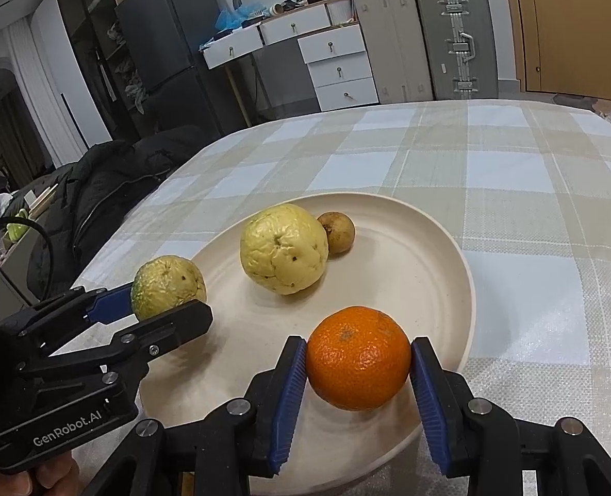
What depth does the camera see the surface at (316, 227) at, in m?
around 0.180 m
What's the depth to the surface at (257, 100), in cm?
around 274.5 cm
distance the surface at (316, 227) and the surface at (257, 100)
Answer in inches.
around 116.3 in
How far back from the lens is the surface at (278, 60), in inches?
around 94.4 in
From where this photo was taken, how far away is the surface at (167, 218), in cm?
around 38.4 cm
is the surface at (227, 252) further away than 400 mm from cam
no
